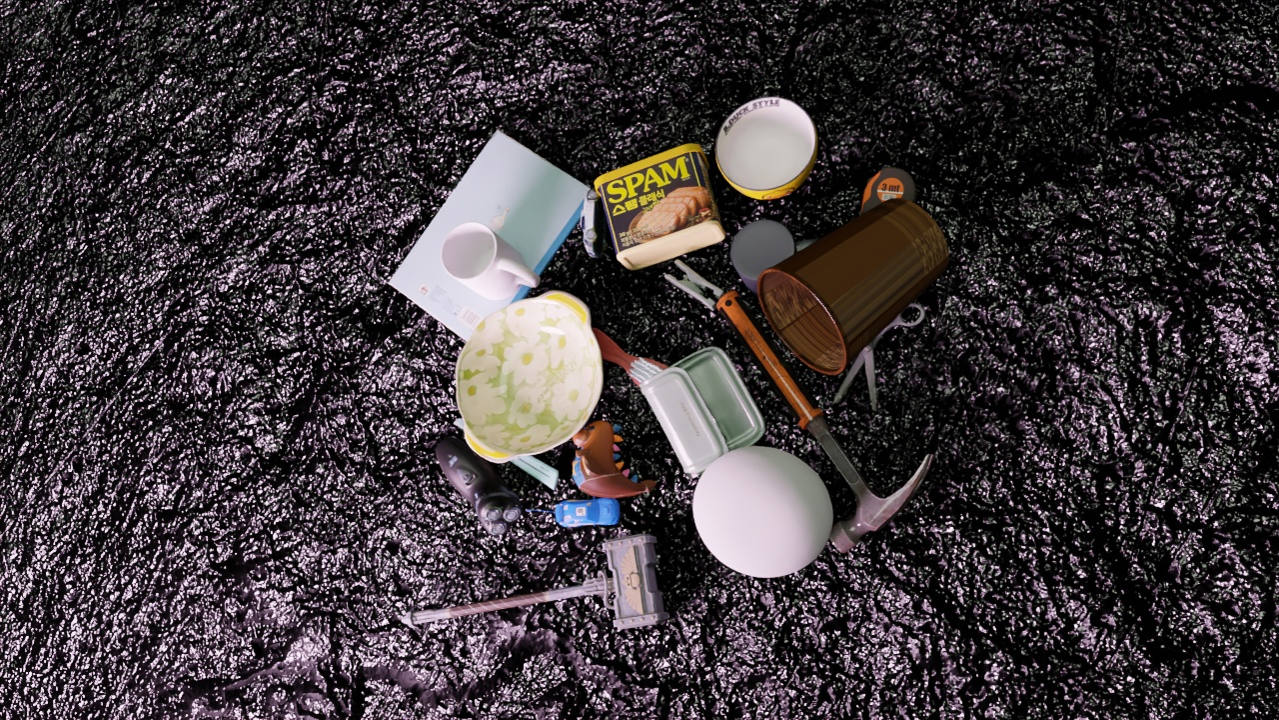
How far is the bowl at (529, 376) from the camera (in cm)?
111.0
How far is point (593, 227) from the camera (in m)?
1.130
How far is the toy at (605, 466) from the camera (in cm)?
107.4
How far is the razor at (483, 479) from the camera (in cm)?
110.2
